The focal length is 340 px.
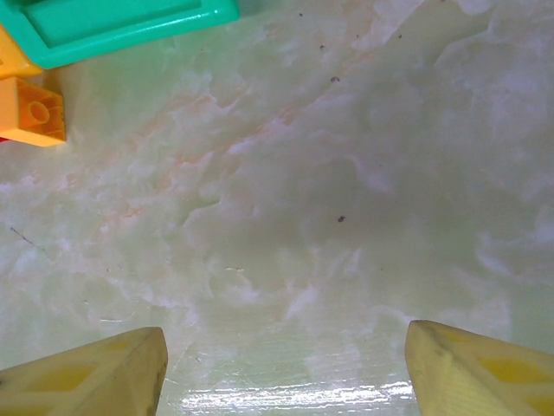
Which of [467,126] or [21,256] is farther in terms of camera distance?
[21,256]

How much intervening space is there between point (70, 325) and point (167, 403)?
0.080 m

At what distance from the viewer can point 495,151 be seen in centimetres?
15.3

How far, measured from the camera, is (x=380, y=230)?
164 mm

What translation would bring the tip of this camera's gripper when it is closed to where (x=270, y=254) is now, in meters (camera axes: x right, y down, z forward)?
(-0.006, -0.012, 0.086)

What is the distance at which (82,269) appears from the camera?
21.0 cm

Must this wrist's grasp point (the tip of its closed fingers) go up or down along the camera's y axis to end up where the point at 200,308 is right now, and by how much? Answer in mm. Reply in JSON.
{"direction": "down", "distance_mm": 19}

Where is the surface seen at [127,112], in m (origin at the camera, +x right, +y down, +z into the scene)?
(-0.094, -0.059, 0.207)

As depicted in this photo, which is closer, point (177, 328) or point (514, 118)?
point (514, 118)

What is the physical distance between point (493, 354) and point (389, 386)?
0.105 meters

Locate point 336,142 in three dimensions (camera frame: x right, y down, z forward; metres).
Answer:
(0.029, -0.034, 0.172)

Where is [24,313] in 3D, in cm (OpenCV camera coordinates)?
(-16.9, 6.9, 22.1)

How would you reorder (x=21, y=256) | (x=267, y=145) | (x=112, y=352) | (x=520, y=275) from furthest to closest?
(x=21, y=256)
(x=267, y=145)
(x=520, y=275)
(x=112, y=352)

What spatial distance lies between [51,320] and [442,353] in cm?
23.5

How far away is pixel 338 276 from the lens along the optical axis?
169 millimetres

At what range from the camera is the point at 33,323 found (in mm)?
219

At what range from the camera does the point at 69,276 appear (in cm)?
21.3

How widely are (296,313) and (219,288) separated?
4.5 cm

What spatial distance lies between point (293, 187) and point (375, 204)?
0.042m

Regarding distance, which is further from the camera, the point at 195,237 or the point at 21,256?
the point at 21,256

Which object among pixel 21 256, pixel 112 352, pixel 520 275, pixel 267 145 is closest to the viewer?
pixel 112 352

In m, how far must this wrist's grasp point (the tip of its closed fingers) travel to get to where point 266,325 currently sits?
0.089

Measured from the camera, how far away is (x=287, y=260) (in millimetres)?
176

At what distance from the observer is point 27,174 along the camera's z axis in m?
0.226

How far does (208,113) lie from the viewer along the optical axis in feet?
0.630

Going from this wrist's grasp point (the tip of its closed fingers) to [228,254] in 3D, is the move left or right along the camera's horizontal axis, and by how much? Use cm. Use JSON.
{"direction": "left", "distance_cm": 2.9}

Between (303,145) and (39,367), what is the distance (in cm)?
14.0
